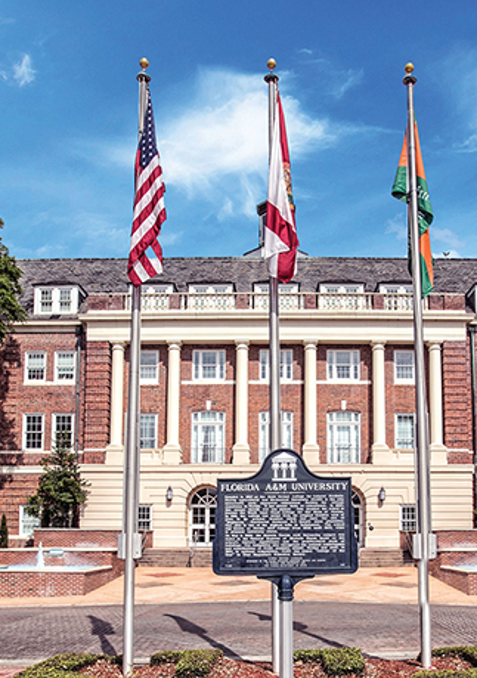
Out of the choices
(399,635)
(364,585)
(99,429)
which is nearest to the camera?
(399,635)

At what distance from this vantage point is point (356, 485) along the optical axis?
39005 millimetres

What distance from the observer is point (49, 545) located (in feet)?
117

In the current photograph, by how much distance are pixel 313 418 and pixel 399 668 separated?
27.6 metres

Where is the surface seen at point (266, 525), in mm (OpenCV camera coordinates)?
(350, 2301, 10045)

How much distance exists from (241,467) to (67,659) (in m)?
27.3

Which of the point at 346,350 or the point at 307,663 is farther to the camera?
the point at 346,350

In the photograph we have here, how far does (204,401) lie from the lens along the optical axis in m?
40.9

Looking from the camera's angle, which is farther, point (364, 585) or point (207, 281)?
point (207, 281)

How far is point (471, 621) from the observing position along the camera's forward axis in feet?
62.8

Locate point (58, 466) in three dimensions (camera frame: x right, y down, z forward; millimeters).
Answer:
(-8679, 6119, 39483)

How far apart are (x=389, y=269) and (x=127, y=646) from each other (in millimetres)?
35359

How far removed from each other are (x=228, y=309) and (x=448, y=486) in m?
13.9

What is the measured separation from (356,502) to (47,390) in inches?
658

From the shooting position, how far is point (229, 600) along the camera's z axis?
2412 cm

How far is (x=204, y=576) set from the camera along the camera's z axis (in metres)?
31.9

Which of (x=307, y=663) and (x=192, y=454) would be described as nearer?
(x=307, y=663)

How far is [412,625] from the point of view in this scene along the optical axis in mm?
18297

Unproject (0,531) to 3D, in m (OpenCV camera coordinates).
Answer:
(-10.98, 8.87, 38.03)

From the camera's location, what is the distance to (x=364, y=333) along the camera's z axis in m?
40.4

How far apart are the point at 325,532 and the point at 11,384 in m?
34.6

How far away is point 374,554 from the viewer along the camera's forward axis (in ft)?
120

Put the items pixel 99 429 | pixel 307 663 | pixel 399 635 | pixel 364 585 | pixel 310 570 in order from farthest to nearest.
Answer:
pixel 99 429, pixel 364 585, pixel 399 635, pixel 307 663, pixel 310 570
